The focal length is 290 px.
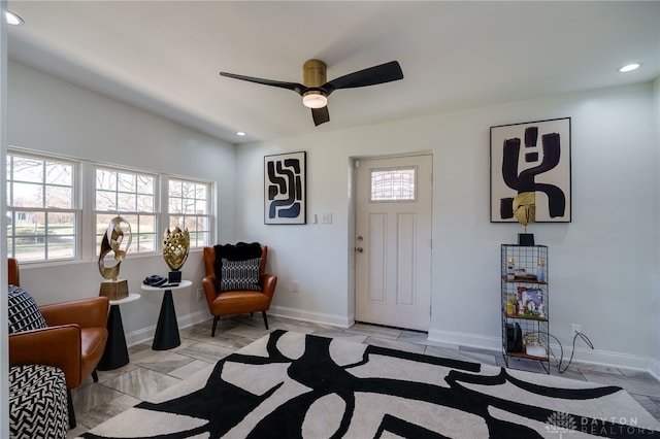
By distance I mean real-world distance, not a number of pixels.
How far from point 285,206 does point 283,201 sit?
82mm

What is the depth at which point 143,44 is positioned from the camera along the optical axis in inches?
79.0

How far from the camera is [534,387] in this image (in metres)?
2.12

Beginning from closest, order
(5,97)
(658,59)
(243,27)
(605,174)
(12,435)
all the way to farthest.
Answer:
1. (5,97)
2. (12,435)
3. (243,27)
4. (658,59)
5. (605,174)

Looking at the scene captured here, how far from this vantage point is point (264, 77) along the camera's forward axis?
246 centimetres

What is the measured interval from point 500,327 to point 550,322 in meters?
0.42

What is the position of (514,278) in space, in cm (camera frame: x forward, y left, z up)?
(264, -167, -54)

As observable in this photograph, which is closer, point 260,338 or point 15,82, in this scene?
point 15,82

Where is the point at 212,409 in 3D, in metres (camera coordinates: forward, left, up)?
(1.87, 0.75, -1.22)

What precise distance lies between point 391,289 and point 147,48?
3.34 metres

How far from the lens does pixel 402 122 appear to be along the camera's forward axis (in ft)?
11.2

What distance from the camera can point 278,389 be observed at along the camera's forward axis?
2.11 metres

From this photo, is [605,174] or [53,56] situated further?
[605,174]

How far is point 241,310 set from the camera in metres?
3.36

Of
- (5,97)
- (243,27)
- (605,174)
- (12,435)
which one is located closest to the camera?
(5,97)

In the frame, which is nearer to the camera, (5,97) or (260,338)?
(5,97)

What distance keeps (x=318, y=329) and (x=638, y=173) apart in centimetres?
349

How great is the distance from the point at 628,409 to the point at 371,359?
1.72 metres

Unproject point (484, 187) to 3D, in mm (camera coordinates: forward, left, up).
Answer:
(3033, -1604, 338)

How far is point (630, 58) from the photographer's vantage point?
2.14 metres

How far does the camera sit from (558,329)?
2760 millimetres

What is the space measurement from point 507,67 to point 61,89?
3718mm

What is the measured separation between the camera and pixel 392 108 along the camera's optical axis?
308 cm
